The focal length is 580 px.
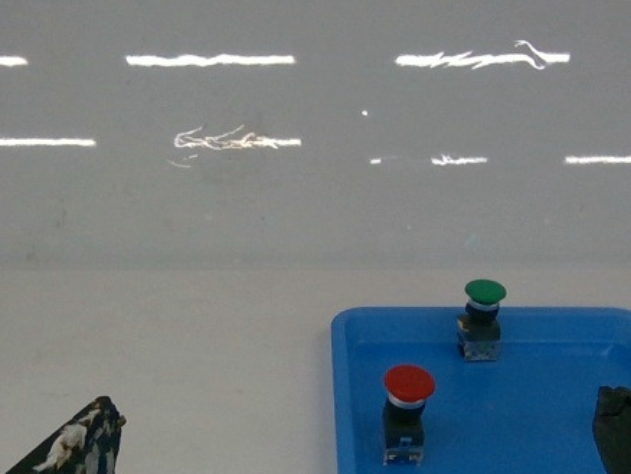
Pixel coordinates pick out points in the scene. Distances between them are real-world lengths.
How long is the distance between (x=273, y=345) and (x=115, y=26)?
0.451m

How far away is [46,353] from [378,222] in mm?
428

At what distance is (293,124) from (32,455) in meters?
0.701

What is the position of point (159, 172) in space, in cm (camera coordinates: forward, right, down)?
(76.4, -20.5, -8.4)

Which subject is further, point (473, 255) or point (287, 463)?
point (473, 255)

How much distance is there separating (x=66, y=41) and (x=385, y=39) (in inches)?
15.70

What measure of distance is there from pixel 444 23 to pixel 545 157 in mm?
214

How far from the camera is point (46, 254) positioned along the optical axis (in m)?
0.773

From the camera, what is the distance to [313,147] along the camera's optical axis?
0.761 m

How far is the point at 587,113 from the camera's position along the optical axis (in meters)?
0.757

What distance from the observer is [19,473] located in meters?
0.075

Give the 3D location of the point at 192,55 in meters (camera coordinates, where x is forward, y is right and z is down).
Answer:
(0.747, -0.155, -0.228)

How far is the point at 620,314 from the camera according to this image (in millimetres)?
591

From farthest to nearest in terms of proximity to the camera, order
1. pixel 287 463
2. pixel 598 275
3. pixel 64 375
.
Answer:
pixel 598 275 → pixel 64 375 → pixel 287 463

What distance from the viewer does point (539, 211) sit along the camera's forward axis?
772 millimetres

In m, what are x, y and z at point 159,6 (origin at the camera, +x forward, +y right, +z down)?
(0.739, -0.194, -0.286)

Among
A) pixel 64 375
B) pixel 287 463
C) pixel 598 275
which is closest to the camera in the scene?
pixel 287 463

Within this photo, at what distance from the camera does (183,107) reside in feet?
2.476

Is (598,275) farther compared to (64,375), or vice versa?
(598,275)

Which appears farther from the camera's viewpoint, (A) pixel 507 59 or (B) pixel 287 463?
(A) pixel 507 59

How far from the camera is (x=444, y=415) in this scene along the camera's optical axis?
19.41 inches

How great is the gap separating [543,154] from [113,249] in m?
0.581

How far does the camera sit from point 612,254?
77.9 centimetres
